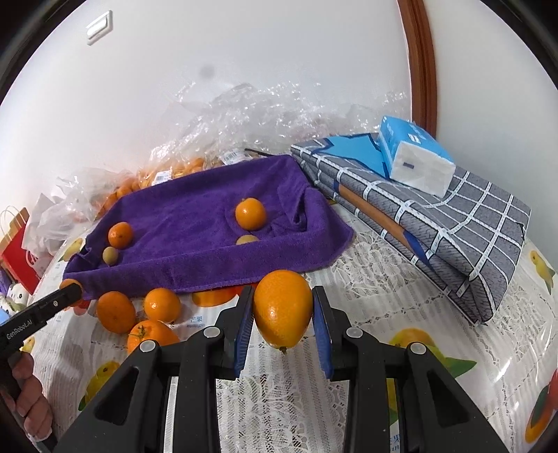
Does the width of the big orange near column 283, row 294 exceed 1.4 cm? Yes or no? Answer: yes
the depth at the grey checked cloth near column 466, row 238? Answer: Its depth is about 5.8 in.
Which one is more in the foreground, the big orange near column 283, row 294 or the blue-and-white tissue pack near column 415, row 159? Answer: The closer one is the big orange.
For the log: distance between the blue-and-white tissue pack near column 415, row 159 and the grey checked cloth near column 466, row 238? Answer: Just about 4.4 in.
